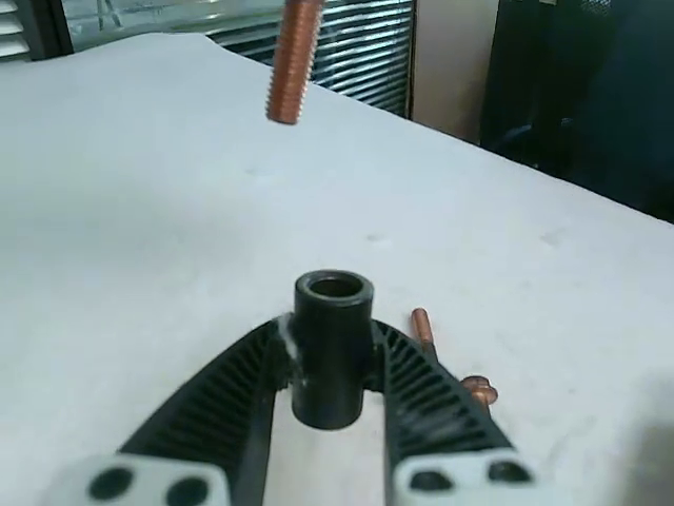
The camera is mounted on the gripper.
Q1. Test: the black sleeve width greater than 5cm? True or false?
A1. False.

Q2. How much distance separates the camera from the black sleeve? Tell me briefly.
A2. Somewhere near 11.1cm.

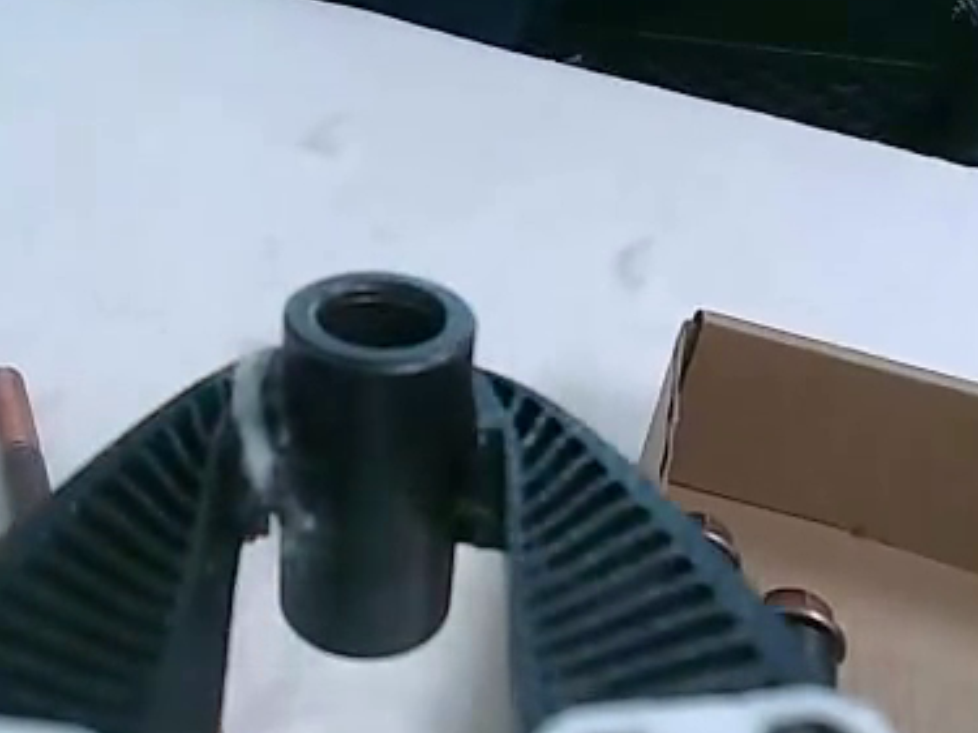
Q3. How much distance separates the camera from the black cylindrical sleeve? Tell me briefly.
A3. Somewhere near 11.5cm.

